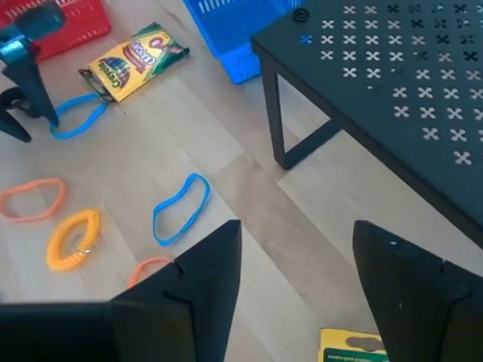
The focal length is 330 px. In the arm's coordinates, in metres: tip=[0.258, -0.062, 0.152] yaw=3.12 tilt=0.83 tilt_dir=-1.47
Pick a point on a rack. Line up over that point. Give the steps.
Rack: pixel (454, 101)
Spot straight below the gripper: (312, 296)
Error right in the image ≈ 0.070 m
Error up in the image ≈ 0.064 m
Image right, in the arm's axes = (cos(yaw), sin(yaw)) = (cos(3.12), sin(3.12)) = (-1.000, 0.022)
Image up, in the arm's axes = (-sin(yaw), cos(yaw)) = (-0.022, -1.000)
Move = error right * image right + error up * image up = 0.070 * (-1.000, 0.022) + 0.064 * (-0.022, -1.000) = (-0.071, -0.062) m
Target = tip + move = (0.258, -0.062) + (-0.071, -0.062) = (0.187, -0.124) m
Length of the move = sqrt((-0.071)^2 + (-0.062)^2) = 0.094 m
Lined up to begin with (within 0.02 m)? 0.094 >= 0.02, so no
